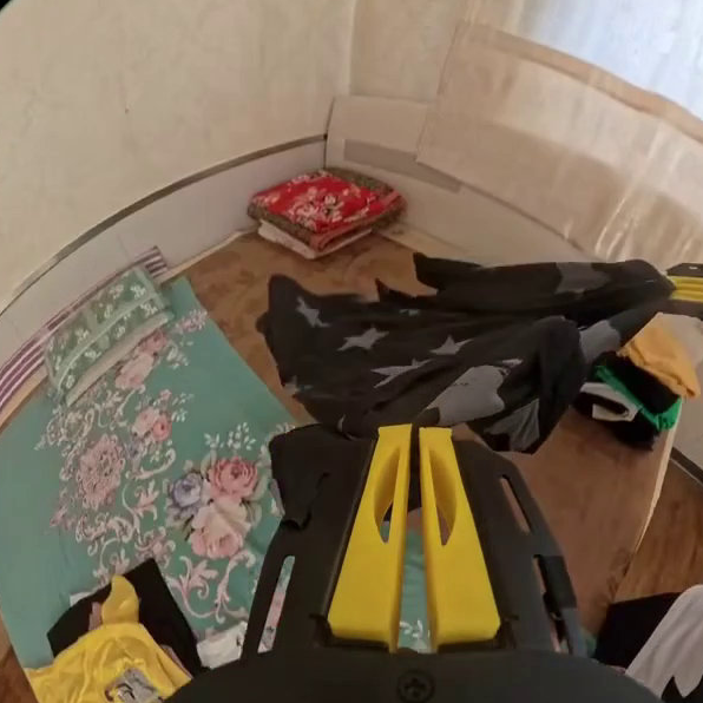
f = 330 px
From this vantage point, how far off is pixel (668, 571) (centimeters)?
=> 85.5 centimeters
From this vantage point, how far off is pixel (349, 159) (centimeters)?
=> 167.8 centimeters
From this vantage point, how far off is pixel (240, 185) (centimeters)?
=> 154.9 centimeters
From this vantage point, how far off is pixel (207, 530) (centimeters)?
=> 70.2 centimeters
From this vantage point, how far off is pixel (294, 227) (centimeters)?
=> 142.8 centimeters
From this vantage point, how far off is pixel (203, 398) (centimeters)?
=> 98.0 centimeters
